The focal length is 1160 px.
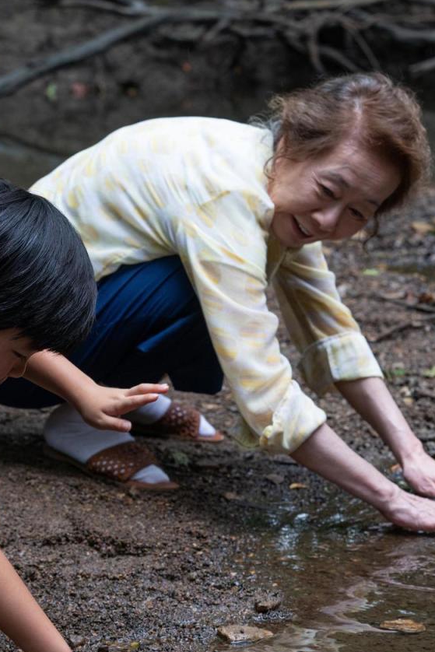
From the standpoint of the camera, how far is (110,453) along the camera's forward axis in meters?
2.87

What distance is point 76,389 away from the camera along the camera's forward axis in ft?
7.45

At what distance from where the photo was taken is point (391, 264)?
4.83 meters

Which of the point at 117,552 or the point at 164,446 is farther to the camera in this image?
the point at 164,446

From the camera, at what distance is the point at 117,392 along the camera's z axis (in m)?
2.24

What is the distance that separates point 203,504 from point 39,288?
128 cm

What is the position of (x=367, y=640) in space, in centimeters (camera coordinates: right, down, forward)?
(28, 58, 215)

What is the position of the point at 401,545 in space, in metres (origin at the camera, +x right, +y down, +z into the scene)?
(0.41, 0.49, 2.61)

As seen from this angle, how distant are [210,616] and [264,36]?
8.18 m

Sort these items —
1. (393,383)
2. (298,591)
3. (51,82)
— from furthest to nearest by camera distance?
(51,82) > (393,383) > (298,591)

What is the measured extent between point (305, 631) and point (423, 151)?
1.08 meters

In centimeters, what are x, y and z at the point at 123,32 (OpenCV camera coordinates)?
(-75, -233, 911)

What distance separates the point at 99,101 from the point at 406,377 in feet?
21.5

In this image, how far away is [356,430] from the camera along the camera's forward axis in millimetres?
3249

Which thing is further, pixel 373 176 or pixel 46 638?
pixel 373 176

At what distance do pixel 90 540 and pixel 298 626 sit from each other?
21.3 inches

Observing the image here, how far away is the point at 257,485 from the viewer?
117 inches

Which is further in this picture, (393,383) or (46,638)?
(393,383)

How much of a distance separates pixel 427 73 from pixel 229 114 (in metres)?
2.87

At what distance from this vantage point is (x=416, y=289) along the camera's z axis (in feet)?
14.5

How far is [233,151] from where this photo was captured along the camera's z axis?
105 inches

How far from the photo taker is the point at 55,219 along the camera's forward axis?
1712 mm

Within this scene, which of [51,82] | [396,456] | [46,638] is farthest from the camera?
[51,82]
